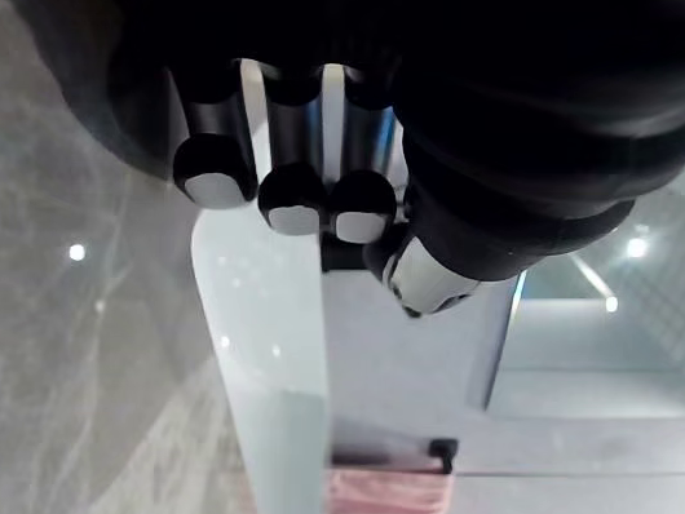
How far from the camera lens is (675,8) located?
0.035 m

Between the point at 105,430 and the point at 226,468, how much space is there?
8.1 cm

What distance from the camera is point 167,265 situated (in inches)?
3.16

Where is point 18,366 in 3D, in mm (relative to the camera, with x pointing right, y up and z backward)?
(-34, -12, -40)

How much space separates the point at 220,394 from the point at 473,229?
3.78 inches

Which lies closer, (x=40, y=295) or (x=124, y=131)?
(x=40, y=295)

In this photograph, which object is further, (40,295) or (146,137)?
(146,137)

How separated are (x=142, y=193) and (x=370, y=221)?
48mm

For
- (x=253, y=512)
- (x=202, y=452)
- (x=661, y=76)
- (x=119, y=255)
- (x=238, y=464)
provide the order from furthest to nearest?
(x=253, y=512) → (x=238, y=464) → (x=202, y=452) → (x=119, y=255) → (x=661, y=76)

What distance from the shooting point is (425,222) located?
0.234 ft

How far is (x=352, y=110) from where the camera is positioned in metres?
0.083

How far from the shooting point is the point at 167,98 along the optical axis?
8.2 centimetres

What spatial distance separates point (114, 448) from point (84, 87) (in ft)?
0.179

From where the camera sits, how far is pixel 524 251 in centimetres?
6.3

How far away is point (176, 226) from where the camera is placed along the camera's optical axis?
3.47 inches

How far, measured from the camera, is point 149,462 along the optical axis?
70mm

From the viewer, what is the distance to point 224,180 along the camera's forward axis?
0.246ft

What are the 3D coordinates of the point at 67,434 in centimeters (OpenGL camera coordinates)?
(-3.6, -2.3, -4.9)

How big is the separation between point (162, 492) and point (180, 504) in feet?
0.045

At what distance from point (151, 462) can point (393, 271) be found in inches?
2.98

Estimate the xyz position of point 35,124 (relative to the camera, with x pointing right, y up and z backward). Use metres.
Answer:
(-0.037, 0.016, -0.046)

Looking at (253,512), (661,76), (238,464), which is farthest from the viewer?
(253,512)

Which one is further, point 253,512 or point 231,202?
point 253,512
